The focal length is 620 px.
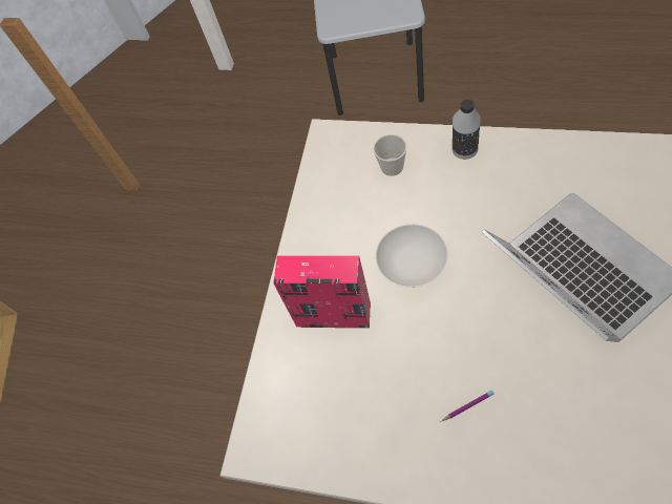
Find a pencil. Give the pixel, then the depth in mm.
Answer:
(468,405), 1221 mm

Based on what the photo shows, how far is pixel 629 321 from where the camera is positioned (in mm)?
1253

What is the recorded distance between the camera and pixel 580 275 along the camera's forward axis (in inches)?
51.80

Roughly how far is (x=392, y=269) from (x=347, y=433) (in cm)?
37.4

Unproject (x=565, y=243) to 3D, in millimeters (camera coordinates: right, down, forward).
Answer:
(503, -20, 1358)

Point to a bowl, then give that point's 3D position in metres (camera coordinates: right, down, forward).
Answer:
(412, 255), at (0.173, 0.008, 1.409)

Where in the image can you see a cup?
(391,151)

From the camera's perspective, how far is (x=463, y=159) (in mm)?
1521

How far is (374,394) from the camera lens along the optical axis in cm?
127.0

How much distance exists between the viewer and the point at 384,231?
1.455 meters

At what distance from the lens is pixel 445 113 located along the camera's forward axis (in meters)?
2.813

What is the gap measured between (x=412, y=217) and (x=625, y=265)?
0.471 metres

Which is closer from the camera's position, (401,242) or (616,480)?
(616,480)

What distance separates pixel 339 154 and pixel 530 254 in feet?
1.771

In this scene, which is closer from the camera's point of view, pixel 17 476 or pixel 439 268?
pixel 439 268

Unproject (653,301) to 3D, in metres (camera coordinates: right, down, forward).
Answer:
(0.648, 0.102, 1.265)

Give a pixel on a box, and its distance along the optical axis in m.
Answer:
(323, 291), 1.194 m

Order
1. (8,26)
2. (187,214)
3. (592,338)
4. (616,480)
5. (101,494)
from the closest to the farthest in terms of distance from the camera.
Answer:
(616,480), (592,338), (8,26), (101,494), (187,214)

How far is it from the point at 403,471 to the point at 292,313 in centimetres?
38.4

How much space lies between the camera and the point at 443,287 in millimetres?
1363

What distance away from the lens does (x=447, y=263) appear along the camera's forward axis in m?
1.391
